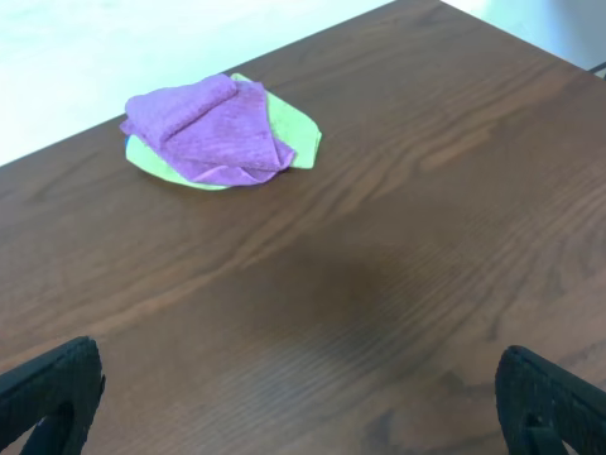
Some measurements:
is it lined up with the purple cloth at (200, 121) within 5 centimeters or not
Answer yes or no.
no
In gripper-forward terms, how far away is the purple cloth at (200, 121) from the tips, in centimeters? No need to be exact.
around 39 centimeters
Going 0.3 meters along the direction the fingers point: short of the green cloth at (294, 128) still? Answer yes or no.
yes
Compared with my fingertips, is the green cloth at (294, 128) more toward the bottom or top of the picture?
top
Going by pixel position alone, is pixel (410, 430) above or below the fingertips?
below
